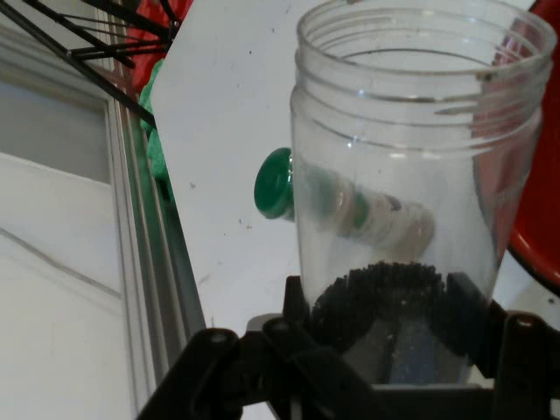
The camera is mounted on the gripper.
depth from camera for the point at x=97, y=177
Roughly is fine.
Roughly 37 in

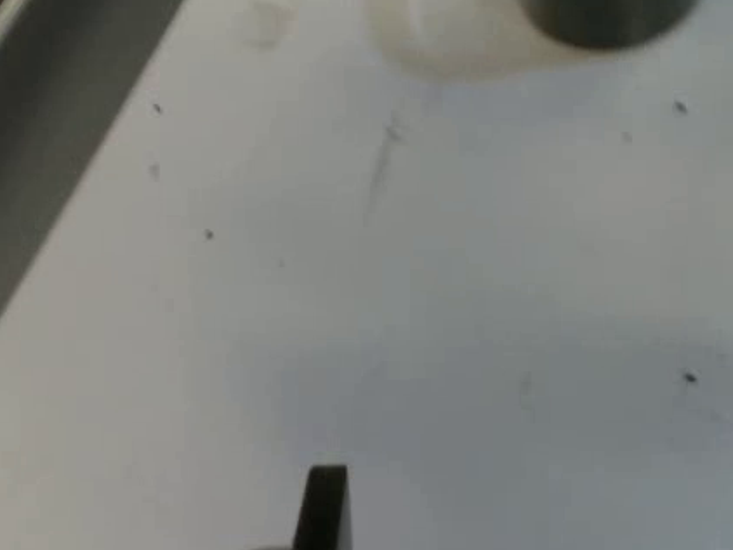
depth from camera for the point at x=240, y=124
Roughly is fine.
Roughly 15 in

